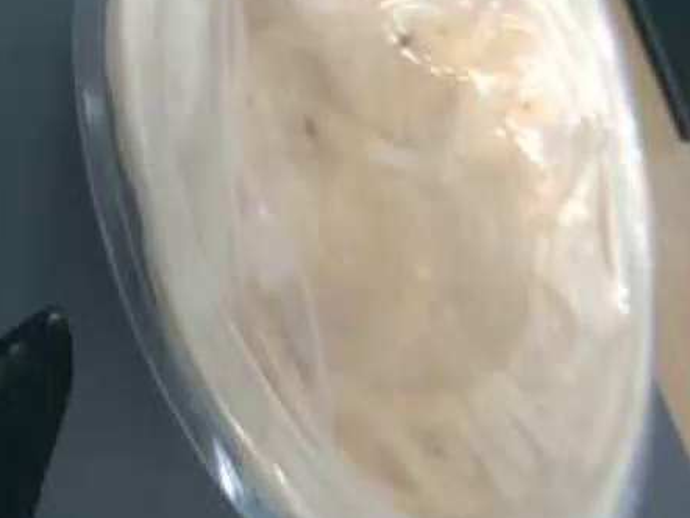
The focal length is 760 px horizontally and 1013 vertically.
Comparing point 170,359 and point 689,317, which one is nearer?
point 170,359

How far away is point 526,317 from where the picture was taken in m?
0.23

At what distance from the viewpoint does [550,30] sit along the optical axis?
0.22m

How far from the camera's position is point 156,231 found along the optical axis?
0.11 metres

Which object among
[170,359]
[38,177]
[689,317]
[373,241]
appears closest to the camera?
[170,359]

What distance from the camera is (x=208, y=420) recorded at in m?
0.12

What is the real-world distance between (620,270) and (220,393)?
0.17 meters

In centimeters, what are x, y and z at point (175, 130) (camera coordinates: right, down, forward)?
(-2.6, -1.5, 11.4)

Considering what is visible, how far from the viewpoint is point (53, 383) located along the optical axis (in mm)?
110

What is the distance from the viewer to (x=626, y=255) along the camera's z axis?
0.820ft

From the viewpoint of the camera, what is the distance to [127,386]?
0.17 m

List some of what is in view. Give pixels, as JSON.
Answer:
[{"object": "clear plastic cover", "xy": [383, 180]}]

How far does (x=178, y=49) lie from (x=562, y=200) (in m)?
0.16

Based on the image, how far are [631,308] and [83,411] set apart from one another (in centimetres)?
17.4

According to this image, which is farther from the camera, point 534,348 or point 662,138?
point 662,138

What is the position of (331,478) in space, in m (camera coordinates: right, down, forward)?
(-0.002, 0.028, 0.130)

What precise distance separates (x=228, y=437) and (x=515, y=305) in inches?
5.42

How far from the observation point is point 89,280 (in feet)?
0.53
